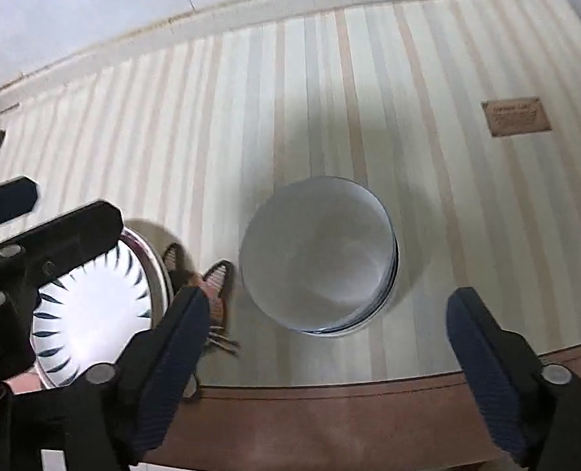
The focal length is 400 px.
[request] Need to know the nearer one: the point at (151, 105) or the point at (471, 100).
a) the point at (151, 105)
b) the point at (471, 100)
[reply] b) the point at (471, 100)
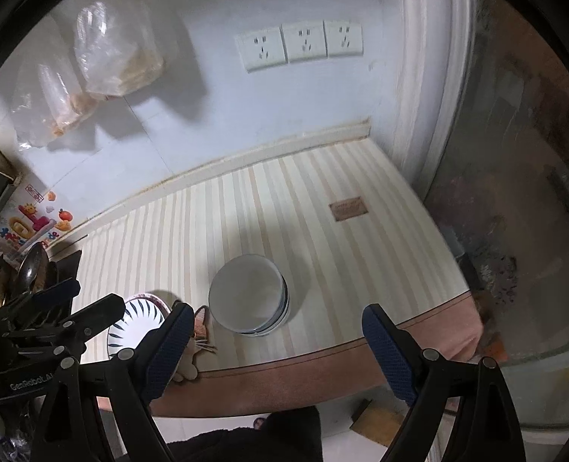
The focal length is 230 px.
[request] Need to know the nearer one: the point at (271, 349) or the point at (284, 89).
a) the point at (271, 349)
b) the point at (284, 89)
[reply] a) the point at (271, 349)
